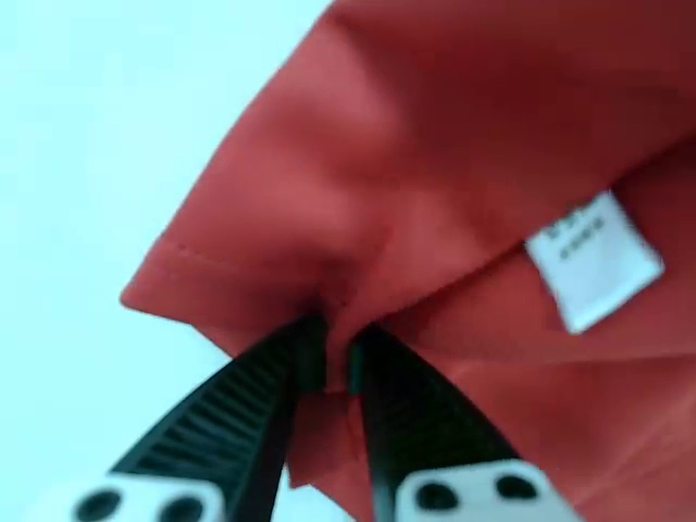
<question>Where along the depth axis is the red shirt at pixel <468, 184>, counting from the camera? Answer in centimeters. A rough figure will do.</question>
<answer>~11 cm</answer>
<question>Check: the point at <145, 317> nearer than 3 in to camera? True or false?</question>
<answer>false</answer>
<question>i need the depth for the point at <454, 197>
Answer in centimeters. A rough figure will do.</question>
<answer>~11 cm</answer>
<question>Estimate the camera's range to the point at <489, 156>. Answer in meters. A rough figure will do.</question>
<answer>~0.11 m</answer>
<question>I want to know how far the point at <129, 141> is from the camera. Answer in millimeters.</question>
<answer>~97 mm</answer>
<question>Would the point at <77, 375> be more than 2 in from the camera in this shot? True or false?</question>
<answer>true</answer>
